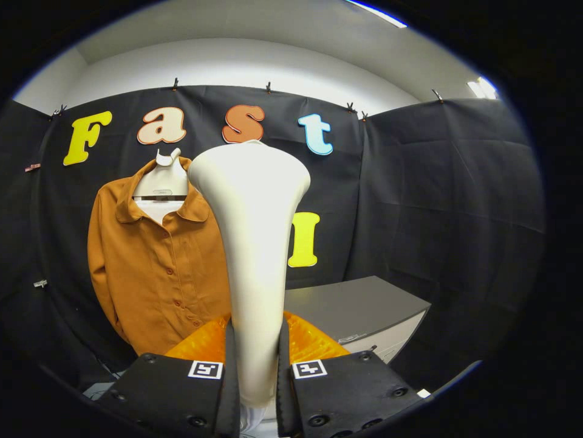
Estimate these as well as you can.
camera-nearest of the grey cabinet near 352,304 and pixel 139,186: pixel 139,186
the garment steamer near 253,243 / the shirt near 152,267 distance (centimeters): 40.9
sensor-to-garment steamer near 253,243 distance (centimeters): 10.9
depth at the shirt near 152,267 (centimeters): 36.5
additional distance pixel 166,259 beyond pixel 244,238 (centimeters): 26.9
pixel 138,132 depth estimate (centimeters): 62.3
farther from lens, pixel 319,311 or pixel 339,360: pixel 319,311
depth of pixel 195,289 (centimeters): 40.0
